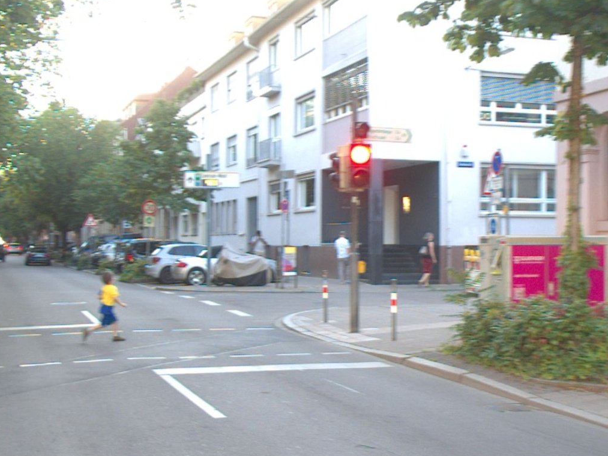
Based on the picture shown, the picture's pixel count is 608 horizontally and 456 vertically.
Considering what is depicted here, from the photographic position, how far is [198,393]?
406 inches

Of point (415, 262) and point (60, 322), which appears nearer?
point (60, 322)

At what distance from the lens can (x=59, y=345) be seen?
15.6m

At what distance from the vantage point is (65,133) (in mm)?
70257

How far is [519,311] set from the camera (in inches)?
467

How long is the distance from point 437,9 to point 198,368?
17.3ft

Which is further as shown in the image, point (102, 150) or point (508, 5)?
point (102, 150)

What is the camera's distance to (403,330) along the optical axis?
1688cm

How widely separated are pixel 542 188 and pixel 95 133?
4364cm

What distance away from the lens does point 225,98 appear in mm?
53510

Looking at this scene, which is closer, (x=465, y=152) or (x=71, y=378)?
(x=71, y=378)

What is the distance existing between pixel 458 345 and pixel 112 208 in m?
38.8

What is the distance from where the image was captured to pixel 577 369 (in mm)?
10643

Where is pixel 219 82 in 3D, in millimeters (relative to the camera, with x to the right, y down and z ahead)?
(-4699, -7781, 54937)

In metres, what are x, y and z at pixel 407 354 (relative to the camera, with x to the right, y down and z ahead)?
(1.45, 1.68, 13.42)

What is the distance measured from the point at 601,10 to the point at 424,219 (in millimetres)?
23517

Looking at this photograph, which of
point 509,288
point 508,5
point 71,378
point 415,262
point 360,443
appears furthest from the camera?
point 415,262

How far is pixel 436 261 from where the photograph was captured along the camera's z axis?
31395 millimetres

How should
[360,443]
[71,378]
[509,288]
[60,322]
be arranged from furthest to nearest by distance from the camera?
[60,322], [509,288], [71,378], [360,443]

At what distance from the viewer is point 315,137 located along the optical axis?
3848 centimetres

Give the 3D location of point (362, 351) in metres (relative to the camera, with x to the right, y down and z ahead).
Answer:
(0.89, 1.76, 14.52)

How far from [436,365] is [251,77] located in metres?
37.8

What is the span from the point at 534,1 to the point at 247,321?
1060cm
